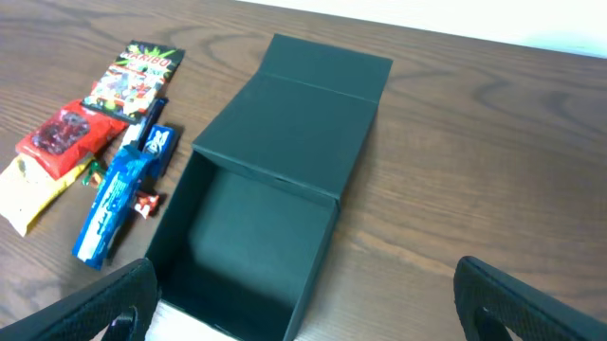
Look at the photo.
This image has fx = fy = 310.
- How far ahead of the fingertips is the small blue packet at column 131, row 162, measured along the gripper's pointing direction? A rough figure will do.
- 32 centimeters
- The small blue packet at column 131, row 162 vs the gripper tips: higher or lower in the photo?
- higher
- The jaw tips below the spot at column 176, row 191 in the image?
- yes
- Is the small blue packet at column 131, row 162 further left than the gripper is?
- yes
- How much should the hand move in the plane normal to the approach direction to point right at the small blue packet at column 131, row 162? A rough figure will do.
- 24 centimeters left; 10 centimeters down
